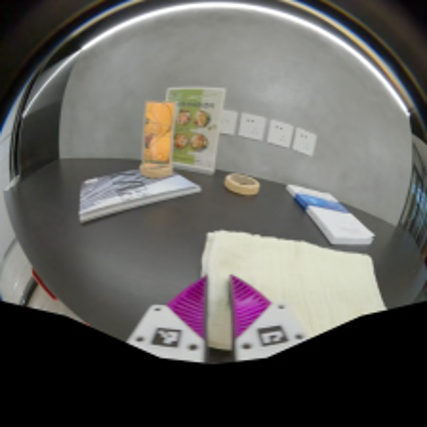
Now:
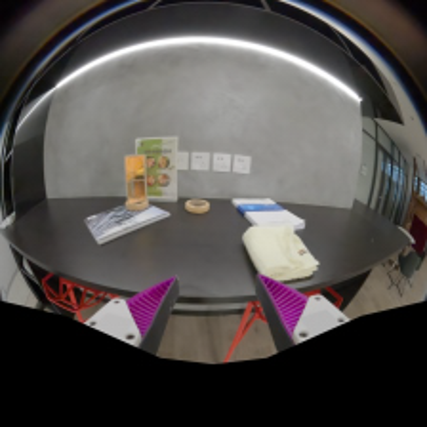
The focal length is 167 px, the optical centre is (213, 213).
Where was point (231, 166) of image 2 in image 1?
[291, 141]
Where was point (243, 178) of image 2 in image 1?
[303, 160]
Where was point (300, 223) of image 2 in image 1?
[368, 238]
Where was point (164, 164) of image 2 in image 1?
[203, 122]
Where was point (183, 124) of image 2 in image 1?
[234, 79]
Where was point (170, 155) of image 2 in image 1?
[212, 111]
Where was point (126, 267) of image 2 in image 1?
[103, 274]
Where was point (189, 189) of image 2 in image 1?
[232, 161]
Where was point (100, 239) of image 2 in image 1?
[85, 213]
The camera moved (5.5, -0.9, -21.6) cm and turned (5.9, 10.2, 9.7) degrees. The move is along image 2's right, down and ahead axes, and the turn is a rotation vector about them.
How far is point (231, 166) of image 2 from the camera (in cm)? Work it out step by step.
In image 1: (291, 141)
Lens distortion: too large to triangulate
Estimated depth ≈ 80.4 cm
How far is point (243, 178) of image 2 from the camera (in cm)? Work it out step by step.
In image 1: (303, 160)
Lens distortion: too large to triangulate
Estimated depth ≈ 83.3 cm
